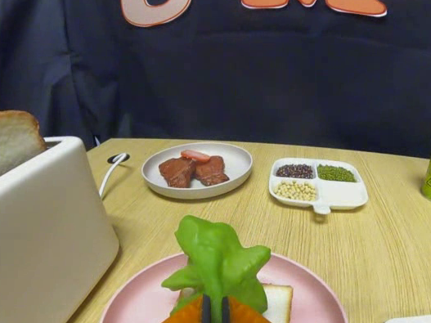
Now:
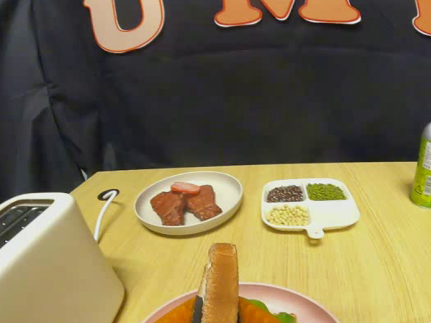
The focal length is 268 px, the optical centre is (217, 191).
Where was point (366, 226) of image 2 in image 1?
[374, 210]
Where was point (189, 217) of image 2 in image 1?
[195, 183]
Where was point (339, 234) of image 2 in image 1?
[346, 215]
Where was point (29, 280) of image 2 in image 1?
[20, 214]
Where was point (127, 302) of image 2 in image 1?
[121, 260]
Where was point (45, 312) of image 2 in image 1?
[30, 252]
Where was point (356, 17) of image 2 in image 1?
[381, 11]
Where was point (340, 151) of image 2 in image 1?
[355, 140]
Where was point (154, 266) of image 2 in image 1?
[154, 228]
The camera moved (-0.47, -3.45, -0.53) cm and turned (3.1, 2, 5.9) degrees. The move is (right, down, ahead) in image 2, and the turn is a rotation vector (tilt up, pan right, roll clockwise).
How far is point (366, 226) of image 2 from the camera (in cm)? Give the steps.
Match in image 1: (374, 210)
Lens distortion: too large to triangulate
Depth ≈ 38.6 cm
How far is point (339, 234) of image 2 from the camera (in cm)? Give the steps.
Match in image 1: (346, 215)
Lens distortion: too large to triangulate
Depth ≈ 37.9 cm
